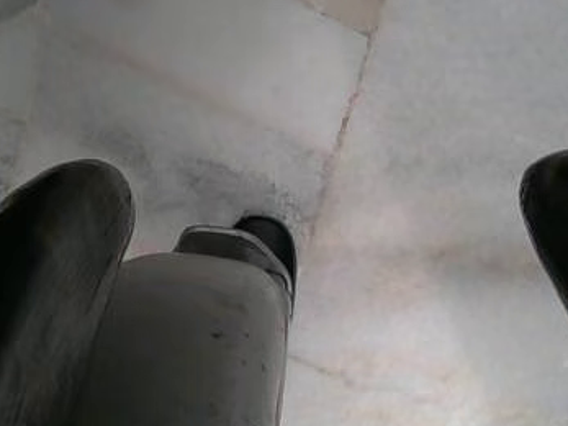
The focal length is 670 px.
From where the picture was taken, point (x=216, y=333) is about six inches away.
Comparing point (x=387, y=125) with point (x=540, y=197), the object at greater depth is point (x=387, y=125).
Relative to the camera, point (x=468, y=143) sits at a depth of twenty-three inches.
Point (x=125, y=113) has a depth from the camera of twenty-two inches.
